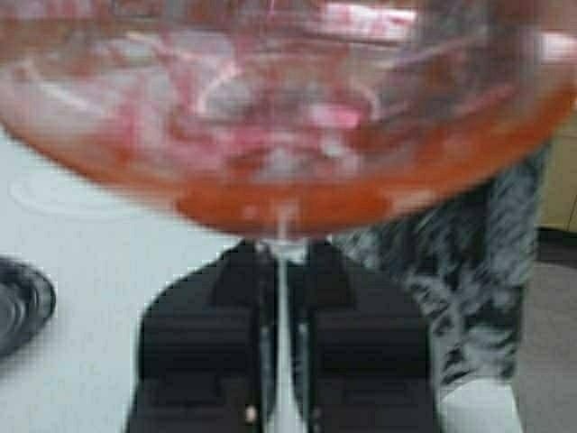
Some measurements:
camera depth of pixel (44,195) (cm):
75
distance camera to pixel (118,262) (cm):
59
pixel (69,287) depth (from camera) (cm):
54
